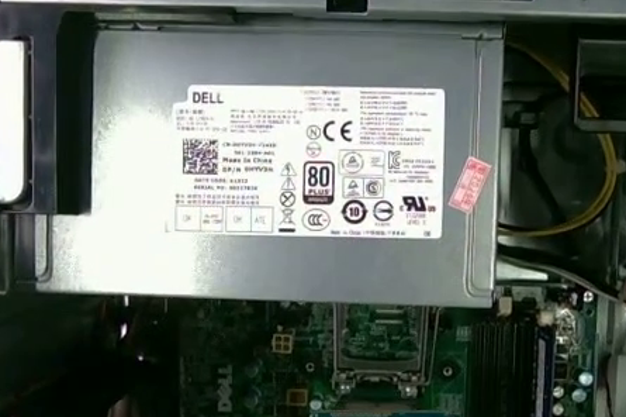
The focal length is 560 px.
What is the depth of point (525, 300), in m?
0.291
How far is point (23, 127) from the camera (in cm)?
14.7
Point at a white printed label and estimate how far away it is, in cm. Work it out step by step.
Position in the image: (287, 161)
Endpoints: (178, 158), (442, 164)
Size in the image = √((442 − 178)² + (164 − 158)²) = 264 px
Physical size ≈ 7.6 cm
Depth = focal length × physical size / size in the image = 560 × 7.6 / 264 = 16.1 cm
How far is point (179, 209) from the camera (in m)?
0.160
